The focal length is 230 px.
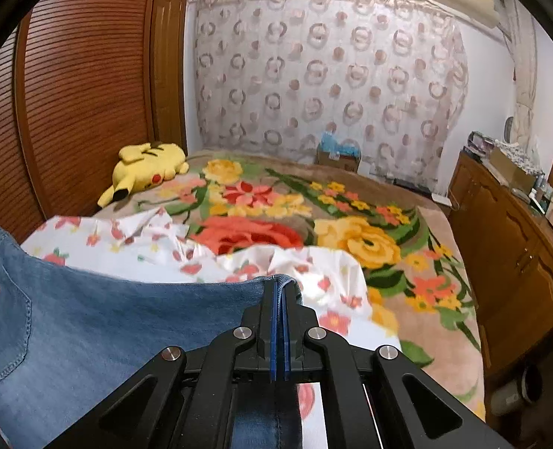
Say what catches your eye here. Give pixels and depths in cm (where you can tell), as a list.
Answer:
- pants [113,318]
- wooden dresser [510,243]
- big flowered blanket [354,236]: 85.4 cm
- white floral sheet [161,243]

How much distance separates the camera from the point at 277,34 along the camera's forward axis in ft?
4.62

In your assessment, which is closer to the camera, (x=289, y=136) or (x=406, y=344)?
(x=406, y=344)

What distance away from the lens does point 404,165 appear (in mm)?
1656

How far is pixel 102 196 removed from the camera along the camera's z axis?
864 mm

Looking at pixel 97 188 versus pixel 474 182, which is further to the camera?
pixel 474 182

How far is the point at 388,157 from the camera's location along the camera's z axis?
1697 millimetres

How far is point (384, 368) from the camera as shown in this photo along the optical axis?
60 mm

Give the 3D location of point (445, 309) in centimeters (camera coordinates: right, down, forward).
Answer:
(52.5, 25.8, 56.1)

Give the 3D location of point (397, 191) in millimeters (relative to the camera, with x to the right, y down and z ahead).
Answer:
(663, -183, 1180)

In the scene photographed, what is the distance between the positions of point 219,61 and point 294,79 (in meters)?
0.68

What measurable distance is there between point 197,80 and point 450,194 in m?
2.42

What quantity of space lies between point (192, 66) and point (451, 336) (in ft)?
8.16

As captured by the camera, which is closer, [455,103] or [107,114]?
[107,114]

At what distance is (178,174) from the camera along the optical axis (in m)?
1.10

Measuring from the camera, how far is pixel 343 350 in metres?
0.07

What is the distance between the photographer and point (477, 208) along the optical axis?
3.904 feet

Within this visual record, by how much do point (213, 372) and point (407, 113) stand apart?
6.353 ft
